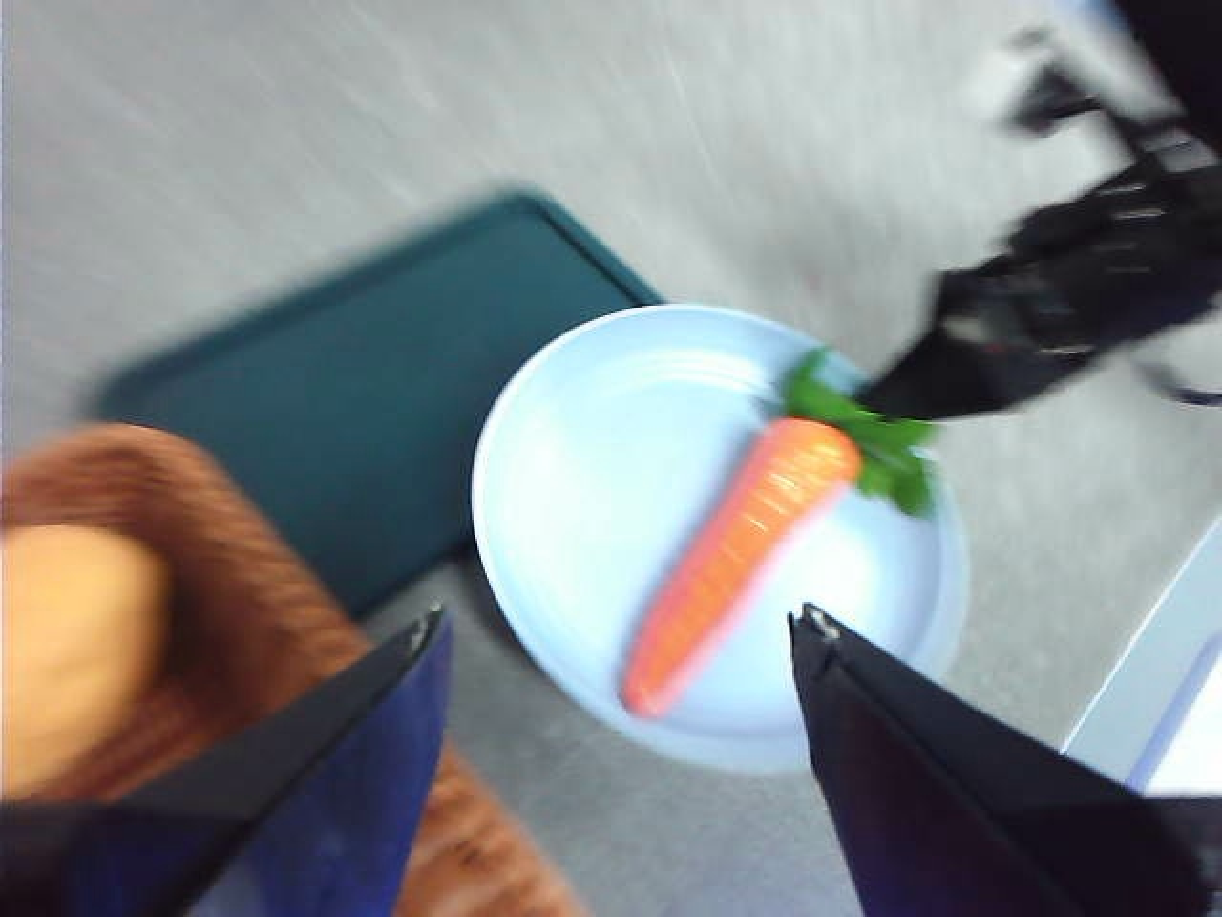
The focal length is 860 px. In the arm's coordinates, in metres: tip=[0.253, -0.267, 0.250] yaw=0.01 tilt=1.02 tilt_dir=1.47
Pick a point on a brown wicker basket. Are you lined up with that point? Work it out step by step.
Brown wicker basket: pixel (260, 631)
Where the gripper would land if it went straight down: (532, 885)
Offset right in the picture ≈ -0.100 m
Offset up in the picture ≈ 0.079 m
Picture right, in the arm's axes = (cos(yaw), sin(yaw)) = (cos(0.01), sin(0.01)) = (1.000, 0.010)
Picture up, in the arm's axes = (-sin(yaw), cos(yaw)) = (-0.010, 1.000)
Move = offset right · picture right + offset up · picture up = -0.100 · (1.000, 0.010) + 0.079 · (-0.010, 1.000) = (-0.101, 0.078) m
New position = tip + move = (0.253, -0.267) + (-0.101, 0.078) = (0.152, -0.189) m
Distance to move = √((-0.101)² + 0.078²) = 0.128 m
Lined up (within 0.02 m)? 0.128 ≥ 0.02, so no
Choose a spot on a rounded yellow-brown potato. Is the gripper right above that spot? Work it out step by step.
Rounded yellow-brown potato: pixel (86, 616)
Where the gripper would land if it went straight down: (532, 885)
Offset right in the picture ≈ -0.147 m
Offset up in the picture ≈ 0.070 m
Picture right, in the arm's axes = (cos(yaw), sin(yaw)) = (cos(0.01), sin(0.01)) = (1.000, 0.010)
Picture up, in the arm's axes = (-sin(yaw), cos(yaw)) = (-0.010, 1.000)
Move = offset right · picture right + offset up · picture up = -0.147 · (1.000, 0.010) + 0.070 · (-0.010, 1.000) = (-0.148, 0.069) m
New position = tip + move = (0.253, -0.267) + (-0.148, 0.069) = (0.105, -0.198) m
Distance to move = √((-0.148)² + 0.069²) = 0.163 m
Lined up (within 0.02 m)? 0.163 ≥ 0.02, so no
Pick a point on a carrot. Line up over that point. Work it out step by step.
Carrot: pixel (808, 457)
Where the gripper would land if it went straight down: (532, 885)
Offset right in the picture ≈ 0.111 m
Offset up in the picture ≈ 0.173 m
Picture right, in the arm's axes = (cos(yaw), sin(yaw)) = (cos(0.01), sin(0.01)) = (1.000, 0.010)
Picture up, in the arm's axes = (-sin(yaw), cos(yaw)) = (-0.010, 1.000)
Move = offset right · picture right + offset up · picture up = 0.111 · (1.000, 0.010) + 0.173 · (-0.010, 1.000) = (0.109, 0.174) m
New position = tip + move = (0.253, -0.267) + (0.109, 0.174) = (0.362, -0.093) m
Distance to move = √(0.109² + 0.174²) = 0.205 m
Already lined up (within 0.02 m)? 0.205 ≥ 0.02, so no
